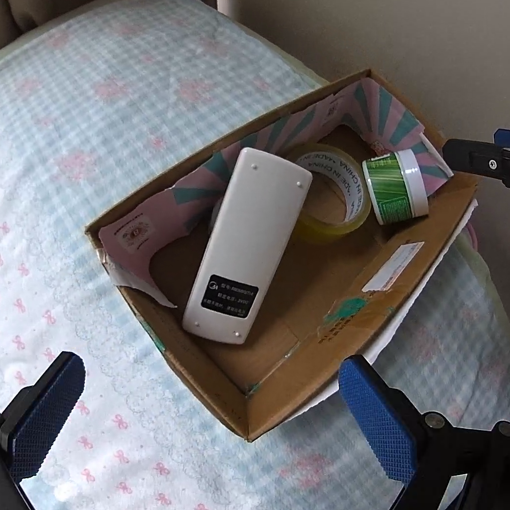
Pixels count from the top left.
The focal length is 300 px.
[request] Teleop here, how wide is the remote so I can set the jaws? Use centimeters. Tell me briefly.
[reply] Maybe 5.7cm.
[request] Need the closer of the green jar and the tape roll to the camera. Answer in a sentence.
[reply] The closer one is the green jar.
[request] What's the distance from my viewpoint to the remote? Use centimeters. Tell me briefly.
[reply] Close to 22.1cm.
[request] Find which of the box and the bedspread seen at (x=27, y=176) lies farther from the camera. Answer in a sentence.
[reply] I'd go with the bedspread.
